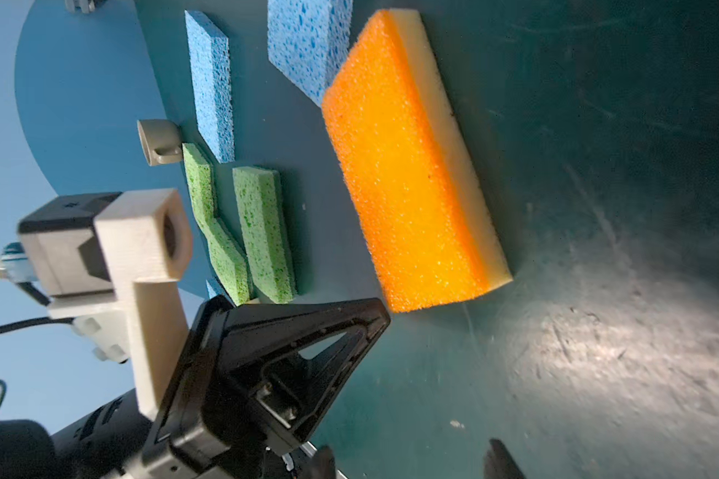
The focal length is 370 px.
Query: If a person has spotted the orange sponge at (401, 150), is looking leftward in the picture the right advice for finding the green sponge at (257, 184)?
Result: Yes
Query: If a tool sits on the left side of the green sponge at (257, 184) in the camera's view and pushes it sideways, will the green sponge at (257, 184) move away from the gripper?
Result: No
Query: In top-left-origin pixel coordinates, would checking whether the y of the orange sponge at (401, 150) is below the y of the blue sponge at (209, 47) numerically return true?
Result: No
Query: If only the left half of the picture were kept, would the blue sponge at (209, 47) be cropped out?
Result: No
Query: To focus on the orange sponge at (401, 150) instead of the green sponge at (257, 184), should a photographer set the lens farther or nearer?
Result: Nearer
